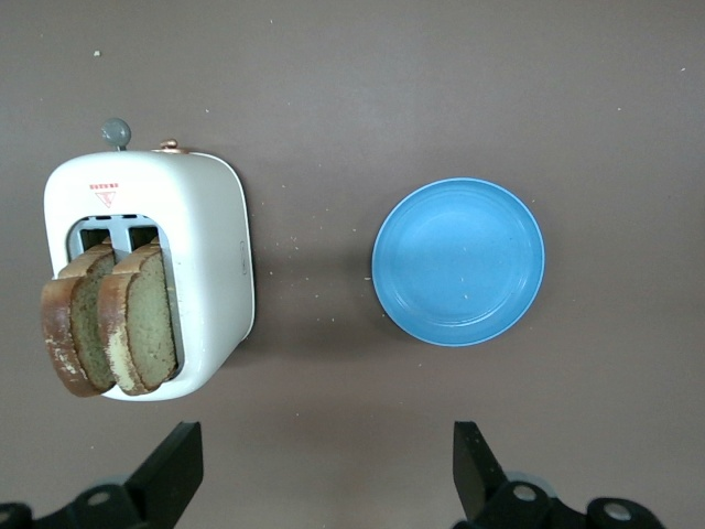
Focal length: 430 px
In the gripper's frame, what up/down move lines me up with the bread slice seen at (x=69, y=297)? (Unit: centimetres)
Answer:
3.1 cm up
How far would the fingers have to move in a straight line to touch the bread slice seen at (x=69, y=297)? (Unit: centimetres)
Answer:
23.6 cm
